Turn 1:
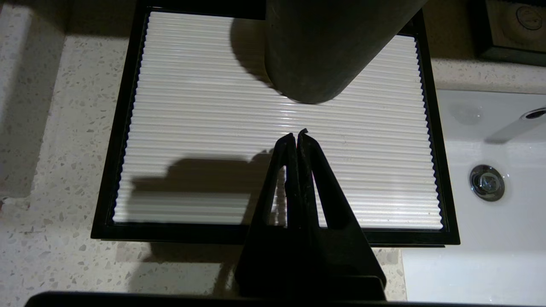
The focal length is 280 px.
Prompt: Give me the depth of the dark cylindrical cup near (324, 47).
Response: Roughly 130 millimetres.

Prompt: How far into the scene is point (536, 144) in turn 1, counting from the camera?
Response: Roughly 380 millimetres.

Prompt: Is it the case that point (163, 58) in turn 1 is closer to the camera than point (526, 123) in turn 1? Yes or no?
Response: Yes.

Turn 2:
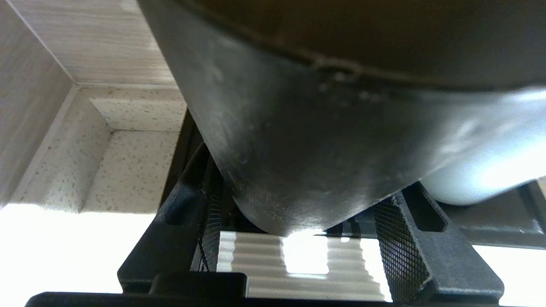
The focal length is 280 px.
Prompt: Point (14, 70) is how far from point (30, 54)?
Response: Roughly 17 millimetres.

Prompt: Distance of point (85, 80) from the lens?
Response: Roughly 226 millimetres.

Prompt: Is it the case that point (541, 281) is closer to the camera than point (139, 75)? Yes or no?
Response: Yes.

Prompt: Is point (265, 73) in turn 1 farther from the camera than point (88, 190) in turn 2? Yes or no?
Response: No.

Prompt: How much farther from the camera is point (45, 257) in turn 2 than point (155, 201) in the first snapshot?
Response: 24 millimetres.

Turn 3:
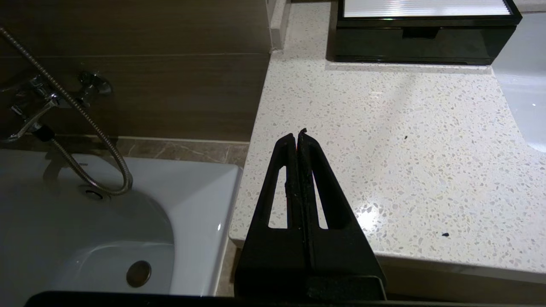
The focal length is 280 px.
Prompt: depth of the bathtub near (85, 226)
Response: Roughly 685 millimetres.

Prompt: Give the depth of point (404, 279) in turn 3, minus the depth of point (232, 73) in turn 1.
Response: 115 millimetres.

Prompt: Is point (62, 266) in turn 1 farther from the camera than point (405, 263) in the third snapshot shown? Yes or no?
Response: No.

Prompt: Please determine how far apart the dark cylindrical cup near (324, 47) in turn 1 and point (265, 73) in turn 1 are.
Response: Roughly 69 millimetres.

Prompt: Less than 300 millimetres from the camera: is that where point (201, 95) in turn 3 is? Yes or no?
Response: No.

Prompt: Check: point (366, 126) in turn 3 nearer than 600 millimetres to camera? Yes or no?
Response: Yes.

